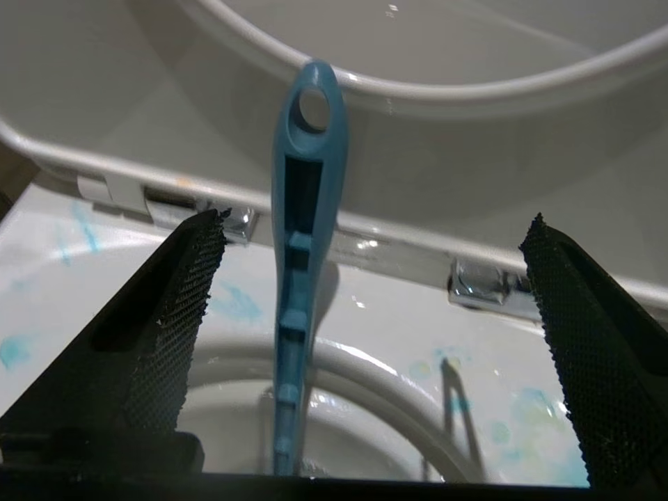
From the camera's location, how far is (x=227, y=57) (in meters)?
0.17

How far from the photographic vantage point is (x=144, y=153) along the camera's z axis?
0.724ft

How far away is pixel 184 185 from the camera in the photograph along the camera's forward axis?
0.23 metres

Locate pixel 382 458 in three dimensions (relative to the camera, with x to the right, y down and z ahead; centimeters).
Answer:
(2.9, 12.7, 27.0)

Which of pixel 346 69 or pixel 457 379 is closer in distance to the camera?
pixel 346 69

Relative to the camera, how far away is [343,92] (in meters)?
0.17

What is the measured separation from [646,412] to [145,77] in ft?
0.67

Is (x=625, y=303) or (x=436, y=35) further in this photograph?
(x=436, y=35)

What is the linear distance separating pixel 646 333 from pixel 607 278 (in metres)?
0.01

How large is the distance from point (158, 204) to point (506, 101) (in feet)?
0.60

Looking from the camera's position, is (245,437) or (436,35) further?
(245,437)

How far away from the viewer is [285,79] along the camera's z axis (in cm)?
17.1

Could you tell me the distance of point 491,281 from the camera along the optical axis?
0.23 m

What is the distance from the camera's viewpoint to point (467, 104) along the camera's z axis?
6.26 inches

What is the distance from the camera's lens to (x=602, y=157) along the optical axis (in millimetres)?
165

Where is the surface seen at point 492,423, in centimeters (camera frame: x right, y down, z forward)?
(7.6, 8.3, 21.3)

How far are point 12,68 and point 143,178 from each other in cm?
7.3
